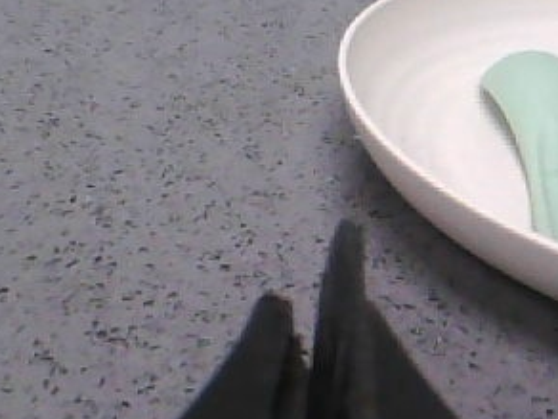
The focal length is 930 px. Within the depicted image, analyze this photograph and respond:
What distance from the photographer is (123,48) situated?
14.07 inches

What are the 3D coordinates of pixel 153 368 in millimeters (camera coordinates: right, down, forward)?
(-27, 35, 211)

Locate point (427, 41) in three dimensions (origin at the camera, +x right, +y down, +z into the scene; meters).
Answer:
(0.055, -0.063, 0.344)

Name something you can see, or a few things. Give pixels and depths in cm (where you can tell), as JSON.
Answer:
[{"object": "plate", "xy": [402, 129]}, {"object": "grey-green spoon", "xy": [549, 138], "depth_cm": 29.2}]

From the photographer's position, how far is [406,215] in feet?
0.891

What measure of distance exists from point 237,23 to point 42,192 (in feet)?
0.484

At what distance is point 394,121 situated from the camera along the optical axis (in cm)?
30.4

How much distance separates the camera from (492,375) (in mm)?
215

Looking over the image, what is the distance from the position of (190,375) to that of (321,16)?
22.9 centimetres

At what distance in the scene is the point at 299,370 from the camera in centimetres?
11.4

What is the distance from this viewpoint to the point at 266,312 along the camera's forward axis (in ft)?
0.391

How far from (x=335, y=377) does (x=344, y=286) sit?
1.6 centimetres

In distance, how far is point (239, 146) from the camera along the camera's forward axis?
298mm

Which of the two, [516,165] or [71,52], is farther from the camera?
[71,52]

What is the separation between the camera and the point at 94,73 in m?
0.338

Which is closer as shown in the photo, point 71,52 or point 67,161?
point 67,161

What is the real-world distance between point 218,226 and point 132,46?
0.127m

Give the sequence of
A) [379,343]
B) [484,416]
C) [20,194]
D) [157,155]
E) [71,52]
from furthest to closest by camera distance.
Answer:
[71,52] → [157,155] → [20,194] → [484,416] → [379,343]
